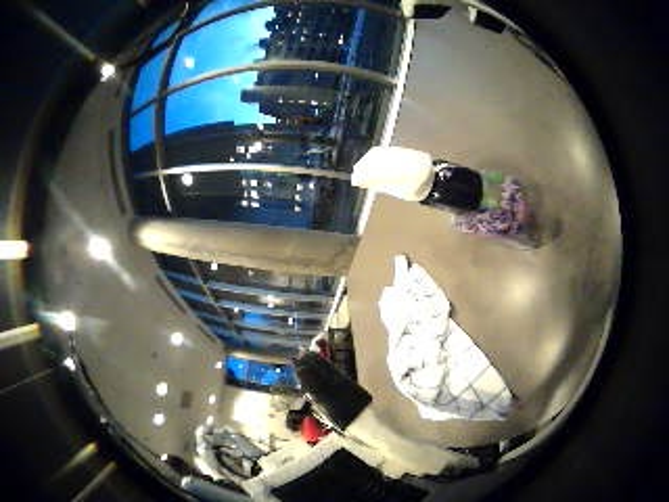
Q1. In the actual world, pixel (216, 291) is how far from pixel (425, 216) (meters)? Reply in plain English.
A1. Roughly 4.79 metres in a straight line.

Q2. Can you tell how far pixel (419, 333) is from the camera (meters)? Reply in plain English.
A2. Looks like 0.31 metres.

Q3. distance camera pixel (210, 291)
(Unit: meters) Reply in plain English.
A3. I'd estimate 3.26 metres.

